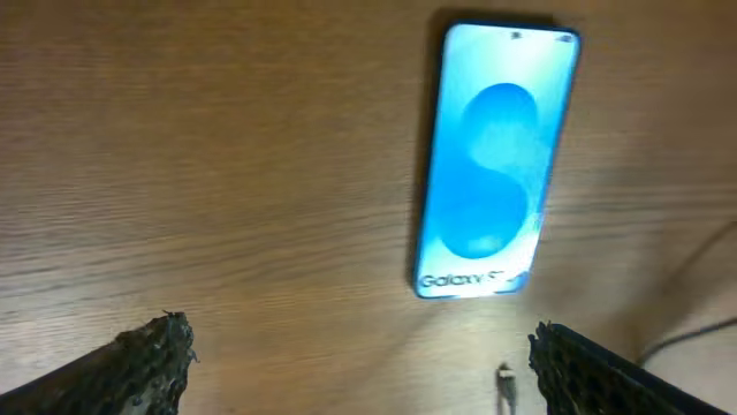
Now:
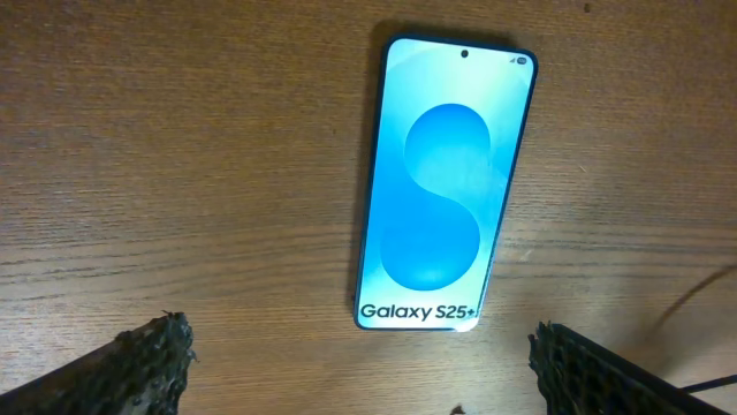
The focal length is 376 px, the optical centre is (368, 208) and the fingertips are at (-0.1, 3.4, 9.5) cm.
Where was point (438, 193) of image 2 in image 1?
[491, 168]
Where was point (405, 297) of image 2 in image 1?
[461, 266]
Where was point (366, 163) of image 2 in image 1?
[426, 144]
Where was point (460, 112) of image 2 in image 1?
[510, 91]
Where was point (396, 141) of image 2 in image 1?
[454, 121]
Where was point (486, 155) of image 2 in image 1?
[533, 129]
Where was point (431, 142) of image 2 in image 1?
[484, 120]
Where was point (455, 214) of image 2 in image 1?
[504, 187]
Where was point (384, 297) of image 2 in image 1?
[441, 268]
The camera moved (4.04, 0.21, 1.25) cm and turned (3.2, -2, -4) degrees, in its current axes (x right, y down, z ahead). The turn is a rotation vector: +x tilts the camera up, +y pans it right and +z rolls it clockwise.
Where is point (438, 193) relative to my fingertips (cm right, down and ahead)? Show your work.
Match in image 1: (491, 168)
Lens distortion: small
Without the rotation = (491, 168) rotated by (-3.2, 2, 4) degrees = (507, 198)
Parallax in x = 507 − 438 = 69 px
Pixels from centre = 507 − 368 = 139 px
Depth = (focal length × move right − pixels from centre × move ahead) ÷ parallax = (376 × 4.04 − 139 × 1.25) ÷ 69 = (1519.04 − 173.75) ÷ 69 = 1345.29 ÷ 69 = 19.5 cm
Right of the camera = (x − centre x) × depth ÷ focal length = (438 − 368) × 19.5 ÷ 376 = 3.6 cm
Down from the camera = (y − centre y) × depth ÷ focal length = (193 − 208) × 19.5 ÷ 376 = -0.8 cm
From the fingertips = (right, down, depth) − fingertips = (3.6, -0.8, 19.5) − (-0.1, 3.4, 9.5) = (3.7, -4.2, 10.0) cm
Would closing now pinch that exact spot? no
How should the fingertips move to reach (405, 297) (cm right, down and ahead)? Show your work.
Match in image 1: (461, 266)
Lens distortion: small
Without the rotation = (461, 266) rotated by (-3.2, 2, 4) degrees = (471, 295)
Parallax in x = 471 − 405 = 66 px
Pixels from centre = 471 − 368 = 103 px
Depth = (focal length × move right − pixels from centre × move ahead) ÷ parallax = (376 × 4.04 − 103 × 1.25) ÷ 66 = (1519.04 − 128.75) ÷ 66 = 1390.29 ÷ 66 = 21.1 cm
Right of the camera = (x − centre x) × depth ÷ focal length = (405 − 368) × 21.1 ÷ 376 = 2.1 cm
Down from the camera = (y − centre y) × depth ÷ focal length = (297 − 208) × 21.1 ÷ 376 = 5.0 cm
From the fingertips = (right, down, depth) − fingertips = (2.1, 5.0, 21.1) − (-0.1, 3.4, 9.5) = (2.2, 1.6, 11.6) cm
Would closing now pinch that exact spot? no
